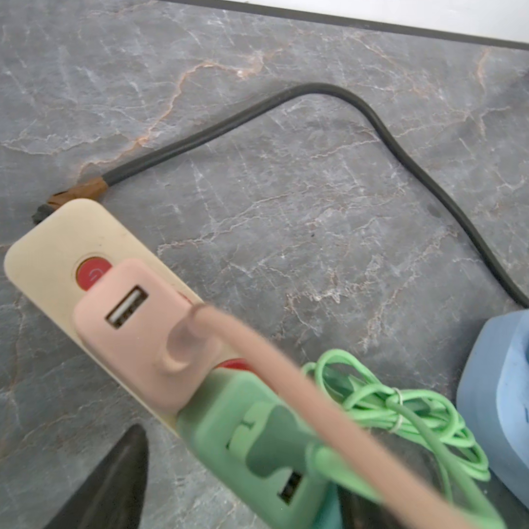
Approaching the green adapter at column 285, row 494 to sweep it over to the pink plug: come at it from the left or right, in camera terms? right
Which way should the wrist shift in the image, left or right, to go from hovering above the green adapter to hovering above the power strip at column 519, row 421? right
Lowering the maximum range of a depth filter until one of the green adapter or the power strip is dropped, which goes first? the power strip
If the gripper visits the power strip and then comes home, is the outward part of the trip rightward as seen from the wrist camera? yes
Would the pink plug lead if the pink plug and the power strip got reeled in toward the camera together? yes
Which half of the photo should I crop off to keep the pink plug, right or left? right
